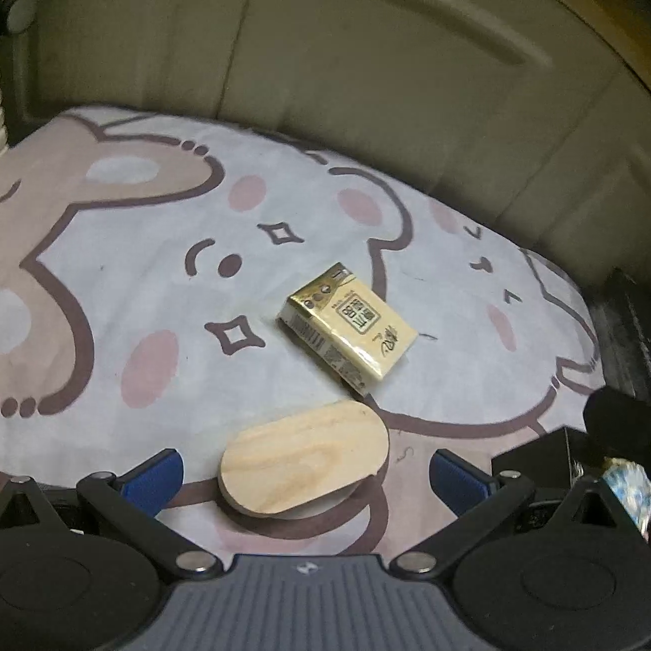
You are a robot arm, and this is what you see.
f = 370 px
If we cropped this photo down to only its left half, would the part of the black box located at column 537, row 458 still be in it?
no
From which side should air be blown at the black box located at column 537, row 458 to move it toward the photo's middle, left or right?
right
